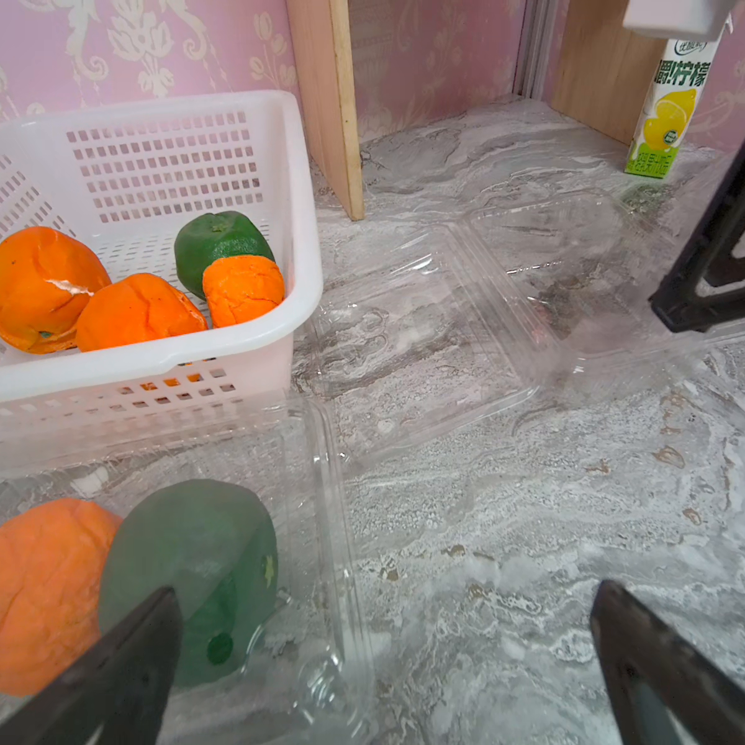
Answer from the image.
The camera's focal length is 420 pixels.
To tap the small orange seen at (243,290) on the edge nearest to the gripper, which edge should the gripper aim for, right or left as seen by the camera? Right
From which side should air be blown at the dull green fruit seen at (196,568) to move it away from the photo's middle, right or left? Right
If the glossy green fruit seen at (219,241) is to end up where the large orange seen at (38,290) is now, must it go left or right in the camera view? Left
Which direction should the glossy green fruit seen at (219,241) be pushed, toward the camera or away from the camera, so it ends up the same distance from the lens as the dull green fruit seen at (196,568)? Toward the camera
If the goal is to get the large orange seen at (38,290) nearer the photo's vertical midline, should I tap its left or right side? Left
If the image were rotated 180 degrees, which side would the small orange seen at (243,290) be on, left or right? Right
